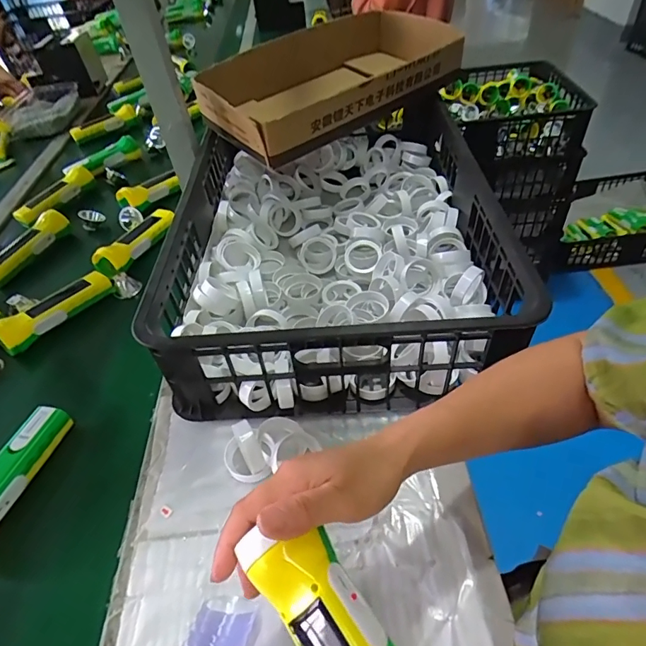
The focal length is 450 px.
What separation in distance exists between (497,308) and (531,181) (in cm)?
105.9

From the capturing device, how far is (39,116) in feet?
3.796

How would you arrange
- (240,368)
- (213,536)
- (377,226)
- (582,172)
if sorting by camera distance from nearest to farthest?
(213,536), (240,368), (377,226), (582,172)

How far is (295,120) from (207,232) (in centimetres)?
21.1

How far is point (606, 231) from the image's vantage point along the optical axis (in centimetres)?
189.0

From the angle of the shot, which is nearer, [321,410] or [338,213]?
[321,410]

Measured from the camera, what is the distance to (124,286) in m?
0.704

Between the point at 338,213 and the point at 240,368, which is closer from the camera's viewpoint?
the point at 240,368

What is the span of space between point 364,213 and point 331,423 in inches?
14.83

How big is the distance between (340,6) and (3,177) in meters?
1.276

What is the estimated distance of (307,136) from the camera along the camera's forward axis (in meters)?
0.657

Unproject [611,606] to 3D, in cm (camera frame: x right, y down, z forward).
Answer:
(14.1, 13.8, 21.9)

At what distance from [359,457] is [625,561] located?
0.481ft

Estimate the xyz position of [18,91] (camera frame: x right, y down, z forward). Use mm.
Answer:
(-914, -694, 1346)

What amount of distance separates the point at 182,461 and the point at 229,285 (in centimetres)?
23.7

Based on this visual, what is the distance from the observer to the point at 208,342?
1.384 ft

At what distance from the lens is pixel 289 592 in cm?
25.6

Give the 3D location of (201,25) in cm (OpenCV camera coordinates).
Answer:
(-52.0, -126.7, 191.3)

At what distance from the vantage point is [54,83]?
1.295 metres

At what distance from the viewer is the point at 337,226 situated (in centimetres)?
72.5

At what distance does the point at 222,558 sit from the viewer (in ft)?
0.888

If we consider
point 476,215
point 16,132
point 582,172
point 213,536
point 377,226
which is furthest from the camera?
point 582,172

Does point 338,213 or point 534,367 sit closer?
point 534,367
